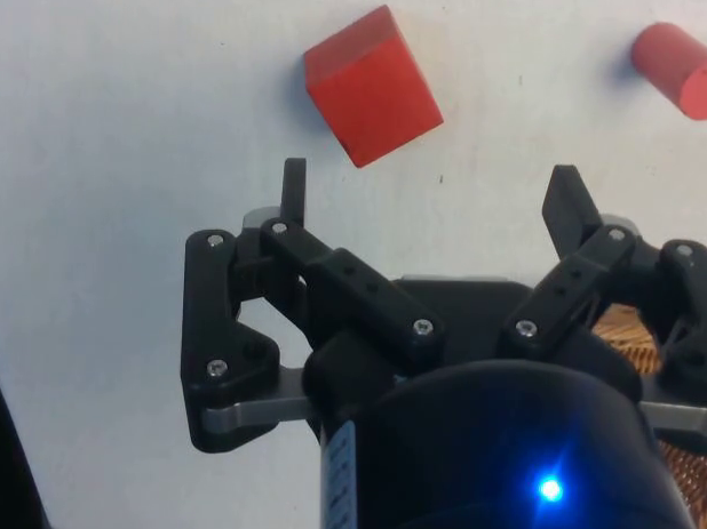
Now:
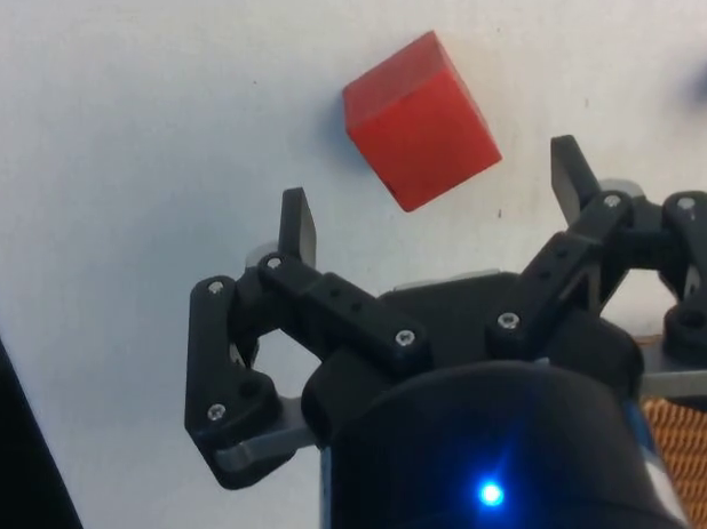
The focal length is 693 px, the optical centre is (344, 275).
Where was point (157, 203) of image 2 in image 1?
[124, 156]
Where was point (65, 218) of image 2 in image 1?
[34, 166]
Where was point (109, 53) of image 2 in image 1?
[86, 8]
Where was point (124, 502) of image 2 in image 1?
[75, 453]
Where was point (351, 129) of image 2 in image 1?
[311, 88]
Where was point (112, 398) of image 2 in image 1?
[70, 347]
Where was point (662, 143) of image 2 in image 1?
[585, 120]
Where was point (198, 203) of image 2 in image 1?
[163, 157]
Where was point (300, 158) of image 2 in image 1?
[261, 118]
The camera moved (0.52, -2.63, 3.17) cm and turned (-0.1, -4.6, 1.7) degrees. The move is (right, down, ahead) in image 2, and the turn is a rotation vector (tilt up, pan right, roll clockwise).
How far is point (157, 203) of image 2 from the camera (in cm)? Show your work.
Match in image 1: (124, 156)
Lens distortion: small
With the camera's turn undone = (124, 156) rotated by (0.1, 4.6, -1.7) degrees = (180, 163)
Parallax in y = 163 - 203 = -40 px
Pixels from centre = 163 - 275 = -112 px
Depth = (focal length * move down - pixels from centre * move ahead) / parallax = (693 * (-2.63) - (-112) * 3.17) / (-40) = (-1822.59 - (-355.04)) / (-40) = -1467.55 / (-40) = 36.7 cm
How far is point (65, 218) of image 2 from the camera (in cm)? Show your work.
Match in image 1: (34, 166)
Lens distortion: small
With the camera's turn undone = (34, 166) rotated by (0.1, 4.6, -1.7) degrees = (96, 176)
Parallax in y = 176 - 218 = -42 px
Pixels from centre = 176 - 275 = -99 px
Depth = (focal length * move down - pixels from centre * move ahead) / parallax = (693 * (-2.63) - (-99) * 3.17) / (-42) = (-1822.59 - (-313.83)) / (-42) = -1508.76 / (-42) = 35.9 cm
